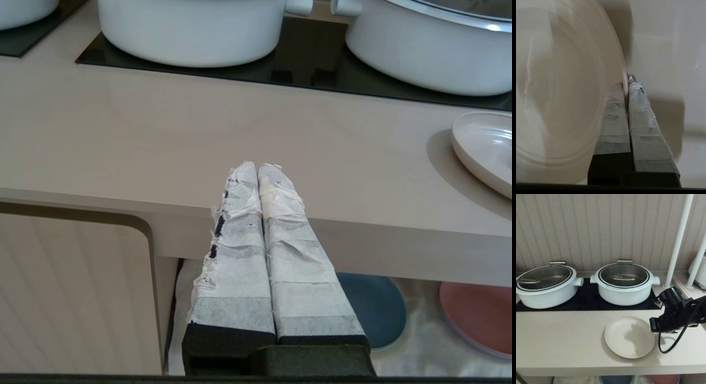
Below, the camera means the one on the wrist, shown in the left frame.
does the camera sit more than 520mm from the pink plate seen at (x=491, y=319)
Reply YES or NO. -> YES
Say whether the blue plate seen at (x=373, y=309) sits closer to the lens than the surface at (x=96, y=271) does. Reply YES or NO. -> NO
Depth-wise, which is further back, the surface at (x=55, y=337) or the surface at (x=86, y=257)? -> the surface at (x=55, y=337)
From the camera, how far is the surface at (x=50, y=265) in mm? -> 394mm
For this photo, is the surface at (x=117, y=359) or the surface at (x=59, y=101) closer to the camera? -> the surface at (x=59, y=101)
